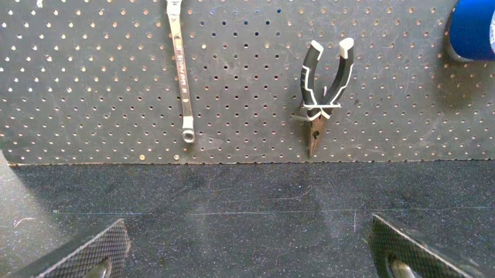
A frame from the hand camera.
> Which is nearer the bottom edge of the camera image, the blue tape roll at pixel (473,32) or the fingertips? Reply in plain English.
The fingertips are nearer the bottom of the camera image than the blue tape roll at pixel (473,32).
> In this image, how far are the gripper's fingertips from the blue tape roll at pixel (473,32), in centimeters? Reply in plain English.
The blue tape roll at pixel (473,32) sits 34.8 centimeters from the gripper's fingertips.
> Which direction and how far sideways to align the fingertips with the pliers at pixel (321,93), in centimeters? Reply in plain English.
The off-center distance of the pliers at pixel (321,93) from the gripper centerline is 8.9 centimeters right.
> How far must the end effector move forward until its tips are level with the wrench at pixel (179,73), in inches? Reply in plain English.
In the pointing direction, the distance still to close between the jaws and the wrench at pixel (179,73) is 9.4 inches.
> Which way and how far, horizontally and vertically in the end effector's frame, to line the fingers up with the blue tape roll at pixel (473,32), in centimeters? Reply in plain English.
To line the gripper up with the blue tape roll at pixel (473,32) in its own frame, it should move 24.0 centimeters right and 5.8 centimeters up.
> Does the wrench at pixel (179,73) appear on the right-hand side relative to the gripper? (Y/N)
N
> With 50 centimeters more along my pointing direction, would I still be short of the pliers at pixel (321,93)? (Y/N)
N
